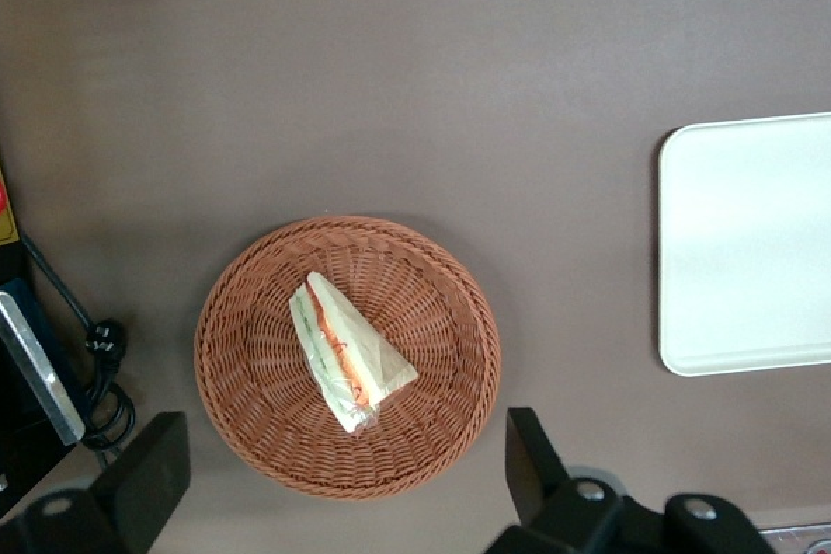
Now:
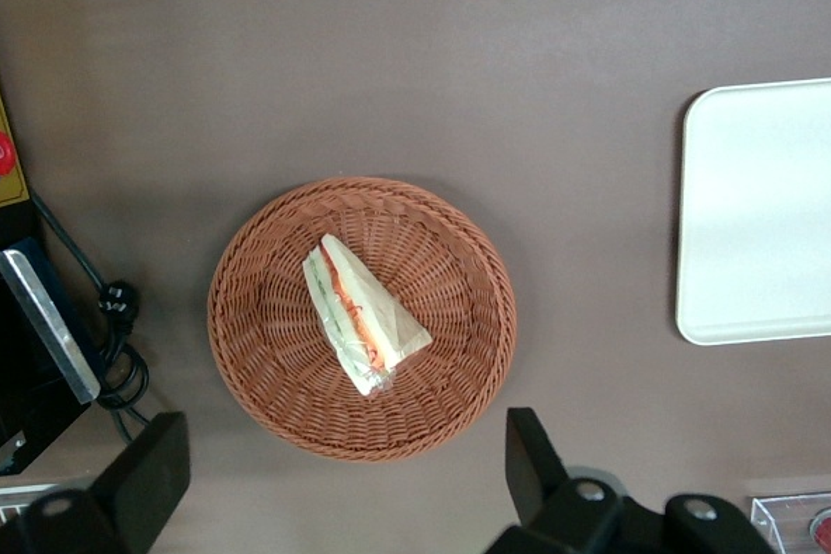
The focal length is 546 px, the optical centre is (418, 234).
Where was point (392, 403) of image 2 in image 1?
[379, 439]
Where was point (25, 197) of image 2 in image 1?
[15, 238]
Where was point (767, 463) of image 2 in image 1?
[757, 495]
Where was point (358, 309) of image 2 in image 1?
[343, 346]
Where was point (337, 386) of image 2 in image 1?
[324, 423]
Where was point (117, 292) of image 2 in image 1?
[104, 331]
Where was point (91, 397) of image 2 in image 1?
[76, 438]
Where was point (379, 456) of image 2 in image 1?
[367, 494]
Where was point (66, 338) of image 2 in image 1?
[51, 379]
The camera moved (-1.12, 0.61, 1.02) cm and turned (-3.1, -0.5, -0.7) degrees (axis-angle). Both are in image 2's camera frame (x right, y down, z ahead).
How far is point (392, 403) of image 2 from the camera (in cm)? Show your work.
Match in image 1: (379, 439)
Lens distortion: small
Without the rotation = (379, 439) rotated by (3.1, 0.5, 0.7) degrees = (382, 405)
Parallax in x = 382 - 392 = -10 px
Pixels from centre = 382 - 418 = -36 px
Depth = (focal length × move right - pixels from centre × move ahead) / parallax = (546 × (-1.12) - (-36) × 1.02) / (-10) = (-611.52 - (-36.72)) / (-10) = -574.8 / (-10) = 57.5 cm
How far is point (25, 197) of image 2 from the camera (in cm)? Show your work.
Match in image 1: (15, 238)
Lens distortion: small
Without the rotation = (15, 238) rotated by (3.1, 0.5, 0.7) degrees = (22, 204)
Parallax in y = 204 - 197 = 7 px, too small to triangulate
Depth by eye ≈ 51.7 cm
